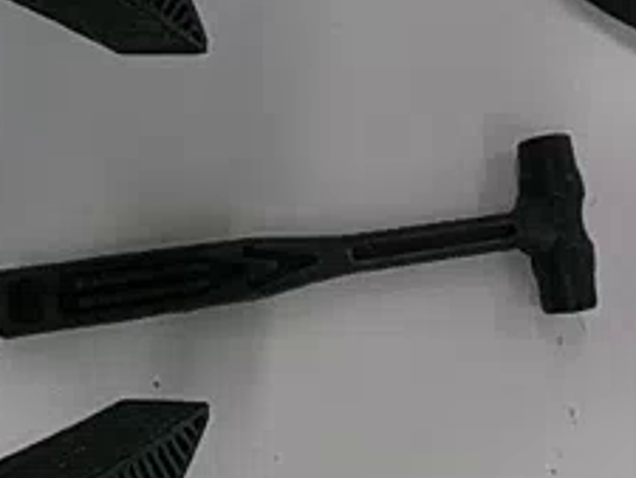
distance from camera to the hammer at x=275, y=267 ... 20.9 cm
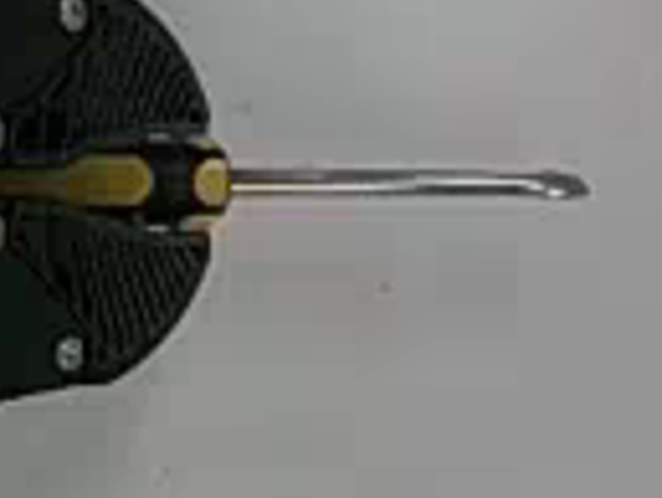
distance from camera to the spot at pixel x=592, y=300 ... 32.8 cm
